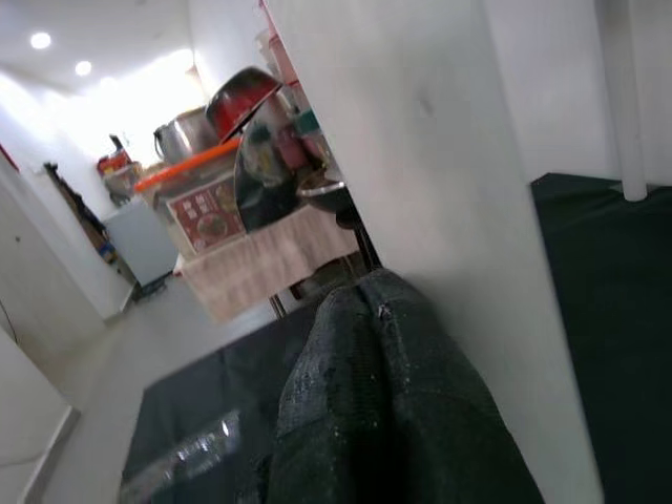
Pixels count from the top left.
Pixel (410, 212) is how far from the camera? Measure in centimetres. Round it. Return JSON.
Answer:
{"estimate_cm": 9}
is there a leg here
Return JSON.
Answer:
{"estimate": true}
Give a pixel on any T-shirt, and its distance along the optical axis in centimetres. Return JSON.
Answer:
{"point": null, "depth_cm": null}
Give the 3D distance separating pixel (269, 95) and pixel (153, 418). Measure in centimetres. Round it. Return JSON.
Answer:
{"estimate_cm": 83}
